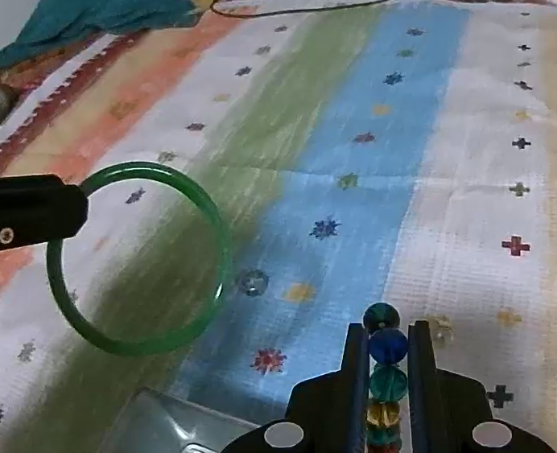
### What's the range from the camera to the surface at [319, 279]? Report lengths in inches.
13.5

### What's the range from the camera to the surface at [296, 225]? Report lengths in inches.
15.2

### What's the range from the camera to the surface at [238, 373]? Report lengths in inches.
11.9

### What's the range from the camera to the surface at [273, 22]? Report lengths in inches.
27.3

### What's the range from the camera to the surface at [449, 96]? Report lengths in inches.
18.3

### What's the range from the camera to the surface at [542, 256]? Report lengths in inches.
11.9

